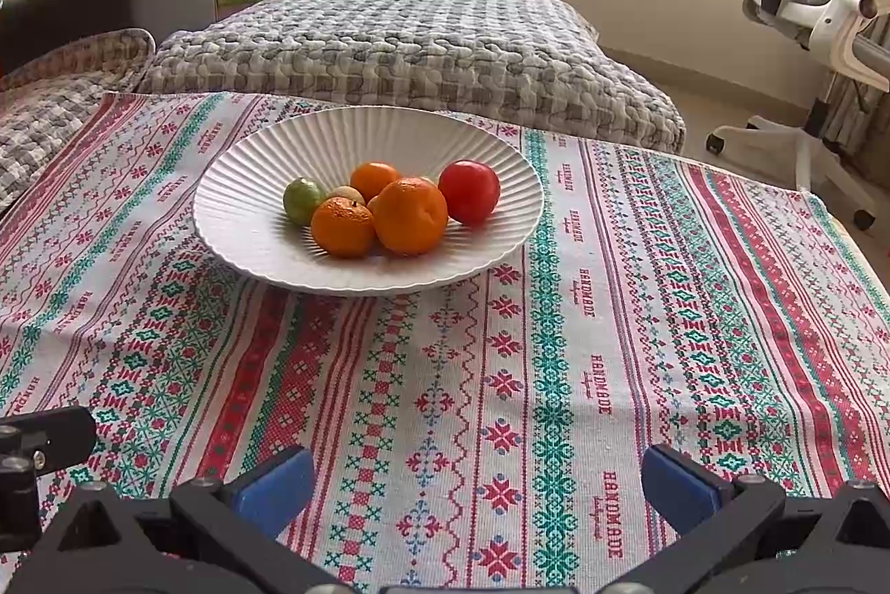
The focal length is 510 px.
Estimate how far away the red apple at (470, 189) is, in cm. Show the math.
Physical size: about 3.9 cm
Endpoints: (460, 160), (483, 223)
Size in pixels = sqrt((483 - 460)^2 + (223 - 160)^2) = 67 px
Depth = focal length * physical size / size in pixels = 510 * 3.9 / 67 = 29.7 cm
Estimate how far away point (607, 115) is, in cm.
45.3
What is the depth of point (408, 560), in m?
0.17
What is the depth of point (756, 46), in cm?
156.2
